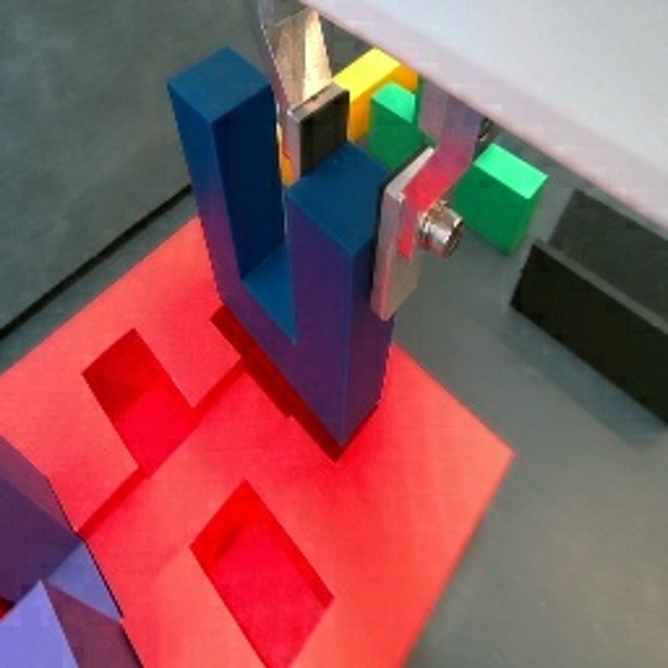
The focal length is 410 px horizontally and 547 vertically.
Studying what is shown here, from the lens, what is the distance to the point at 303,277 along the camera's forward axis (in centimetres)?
15.3

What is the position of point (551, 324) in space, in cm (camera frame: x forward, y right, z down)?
(29.7, 16.5, -0.7)

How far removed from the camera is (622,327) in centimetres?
25.9

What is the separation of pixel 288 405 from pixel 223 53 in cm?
13.4

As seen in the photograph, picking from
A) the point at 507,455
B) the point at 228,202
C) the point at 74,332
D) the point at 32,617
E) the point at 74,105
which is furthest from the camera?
the point at 74,105

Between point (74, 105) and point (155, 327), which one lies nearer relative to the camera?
point (155, 327)

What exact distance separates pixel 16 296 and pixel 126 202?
0.328ft

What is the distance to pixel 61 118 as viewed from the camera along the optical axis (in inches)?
12.83

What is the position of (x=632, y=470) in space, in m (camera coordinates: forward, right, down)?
(0.253, 0.192, 0.063)

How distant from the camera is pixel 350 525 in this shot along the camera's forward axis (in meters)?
0.189

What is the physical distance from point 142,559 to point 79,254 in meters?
0.224

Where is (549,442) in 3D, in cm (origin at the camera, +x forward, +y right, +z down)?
(26.3, 14.5, 5.1)

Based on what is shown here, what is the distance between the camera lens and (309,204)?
0.436 feet

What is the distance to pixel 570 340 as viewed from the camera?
291mm

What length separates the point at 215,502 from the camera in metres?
0.205

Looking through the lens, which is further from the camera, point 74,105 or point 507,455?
point 74,105

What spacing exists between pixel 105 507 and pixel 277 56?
17.4cm

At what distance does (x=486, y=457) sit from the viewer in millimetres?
202

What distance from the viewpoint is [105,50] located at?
0.341 metres

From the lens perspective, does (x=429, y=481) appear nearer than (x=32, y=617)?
No

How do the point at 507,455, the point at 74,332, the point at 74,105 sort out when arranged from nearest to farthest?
the point at 507,455
the point at 74,332
the point at 74,105

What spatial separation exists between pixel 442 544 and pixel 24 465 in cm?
18.7

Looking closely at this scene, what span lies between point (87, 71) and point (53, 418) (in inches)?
9.27
